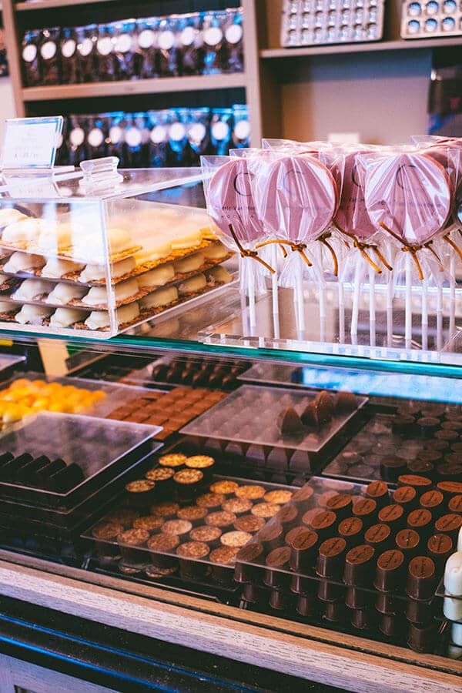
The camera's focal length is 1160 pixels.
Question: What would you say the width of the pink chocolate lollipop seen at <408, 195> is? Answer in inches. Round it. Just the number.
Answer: 3

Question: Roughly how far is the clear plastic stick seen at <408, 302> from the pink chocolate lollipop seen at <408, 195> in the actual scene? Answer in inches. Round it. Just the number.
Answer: 4

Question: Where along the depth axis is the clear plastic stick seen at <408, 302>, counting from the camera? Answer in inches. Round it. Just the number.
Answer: 38

